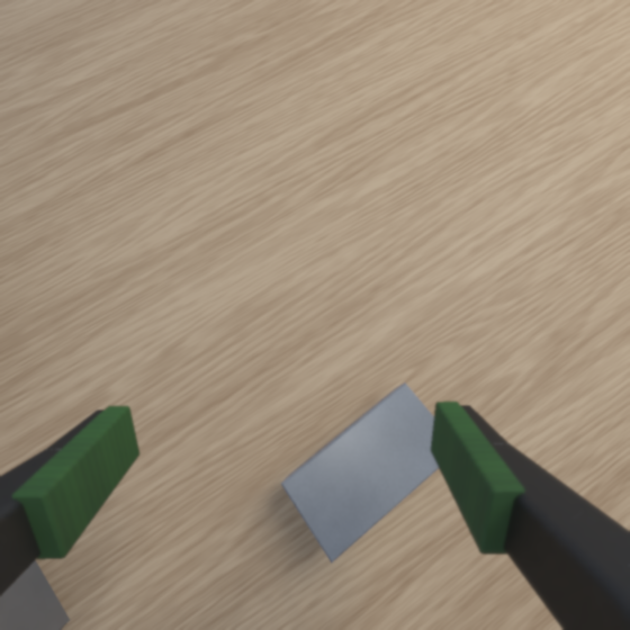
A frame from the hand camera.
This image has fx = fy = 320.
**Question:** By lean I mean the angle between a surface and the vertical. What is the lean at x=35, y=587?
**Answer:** Roughly 0 degrees

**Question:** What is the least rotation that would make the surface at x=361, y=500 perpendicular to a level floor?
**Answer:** Roughly 90 degrees

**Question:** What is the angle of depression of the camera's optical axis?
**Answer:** Roughly 71 degrees

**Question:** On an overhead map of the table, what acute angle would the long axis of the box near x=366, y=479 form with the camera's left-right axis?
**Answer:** Roughly 37 degrees

